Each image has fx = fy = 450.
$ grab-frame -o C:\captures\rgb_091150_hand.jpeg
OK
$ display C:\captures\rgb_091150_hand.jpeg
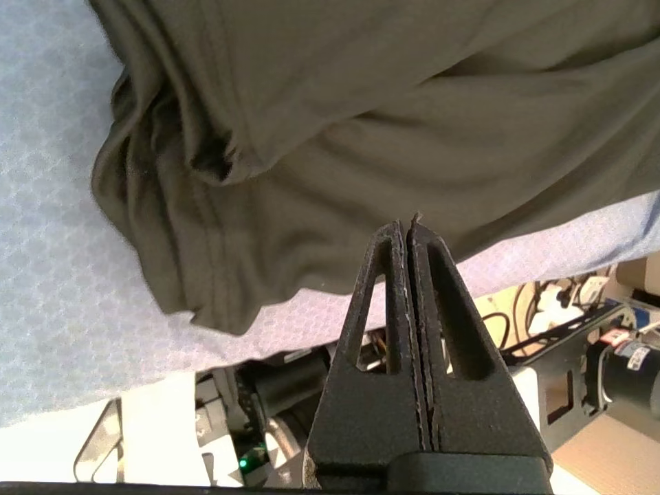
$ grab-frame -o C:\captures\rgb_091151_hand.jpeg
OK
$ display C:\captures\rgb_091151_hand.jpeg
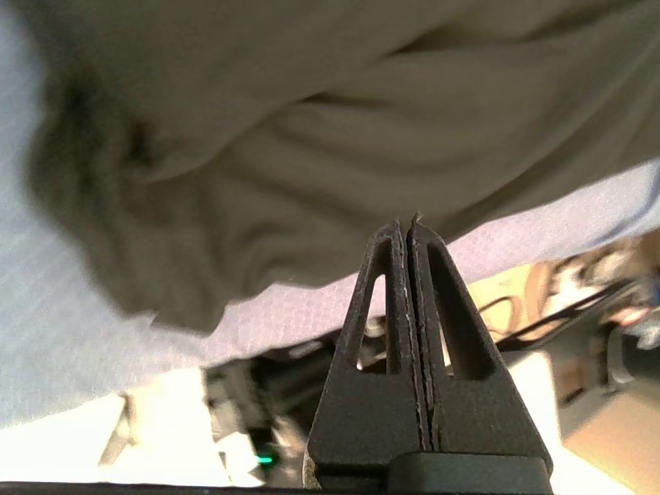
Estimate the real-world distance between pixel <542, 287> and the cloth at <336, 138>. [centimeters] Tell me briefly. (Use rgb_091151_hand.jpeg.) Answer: approx 107 centimetres
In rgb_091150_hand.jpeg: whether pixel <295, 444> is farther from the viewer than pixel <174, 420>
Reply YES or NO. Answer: NO
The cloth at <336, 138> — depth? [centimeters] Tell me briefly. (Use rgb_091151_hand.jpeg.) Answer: 22 centimetres or so.
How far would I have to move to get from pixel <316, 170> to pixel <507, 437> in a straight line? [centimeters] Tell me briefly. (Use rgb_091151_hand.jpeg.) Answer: Approximately 17 centimetres.
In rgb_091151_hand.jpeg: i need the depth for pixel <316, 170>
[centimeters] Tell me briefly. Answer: Depth: 22 centimetres.
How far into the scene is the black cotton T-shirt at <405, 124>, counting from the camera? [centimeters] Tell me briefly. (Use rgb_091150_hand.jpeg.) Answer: 23 centimetres from the camera.
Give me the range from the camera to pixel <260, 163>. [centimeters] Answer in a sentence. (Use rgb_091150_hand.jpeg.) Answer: It's 17 centimetres away.
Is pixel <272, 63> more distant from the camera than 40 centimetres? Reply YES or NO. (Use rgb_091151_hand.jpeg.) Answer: NO
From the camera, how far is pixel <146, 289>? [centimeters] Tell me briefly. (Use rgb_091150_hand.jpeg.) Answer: Maybe 20 centimetres.
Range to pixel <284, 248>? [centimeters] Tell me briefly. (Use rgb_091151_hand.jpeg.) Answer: 21 centimetres or so.
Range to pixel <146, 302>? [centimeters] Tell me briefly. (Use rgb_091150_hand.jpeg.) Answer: Approximately 20 centimetres.
